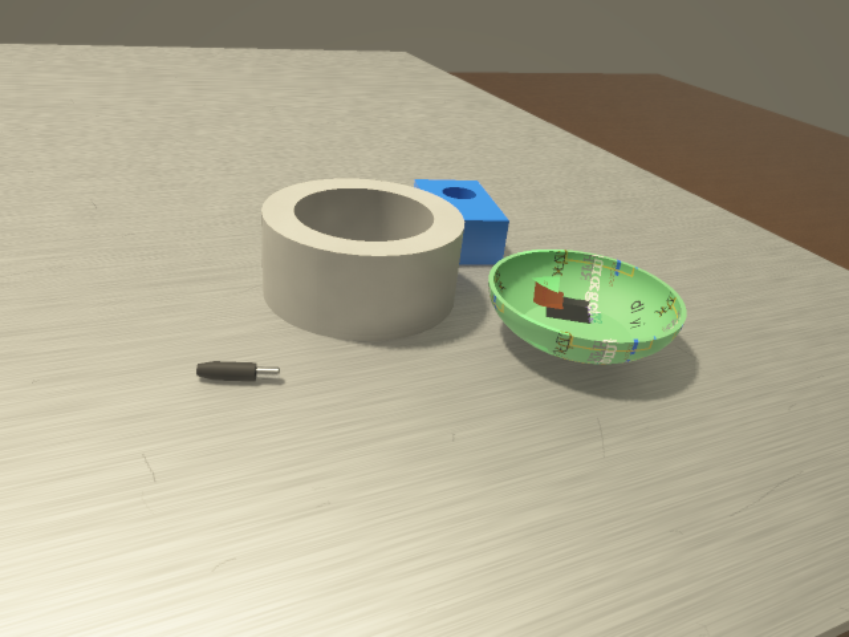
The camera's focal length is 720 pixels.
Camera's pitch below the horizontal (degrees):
30°
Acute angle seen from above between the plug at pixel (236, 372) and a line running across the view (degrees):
4°
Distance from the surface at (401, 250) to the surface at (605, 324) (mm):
125 mm
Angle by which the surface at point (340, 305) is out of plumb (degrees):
0°
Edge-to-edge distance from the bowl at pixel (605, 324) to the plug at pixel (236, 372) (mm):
111 mm
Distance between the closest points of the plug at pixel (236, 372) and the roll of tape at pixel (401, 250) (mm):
42 mm
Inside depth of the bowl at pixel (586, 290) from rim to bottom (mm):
24 mm
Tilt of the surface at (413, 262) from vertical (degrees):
0°
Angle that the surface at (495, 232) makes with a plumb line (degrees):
0°
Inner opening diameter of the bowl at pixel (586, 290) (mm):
97 mm
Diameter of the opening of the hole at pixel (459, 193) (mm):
23 mm
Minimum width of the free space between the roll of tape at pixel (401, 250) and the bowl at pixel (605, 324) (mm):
18 mm
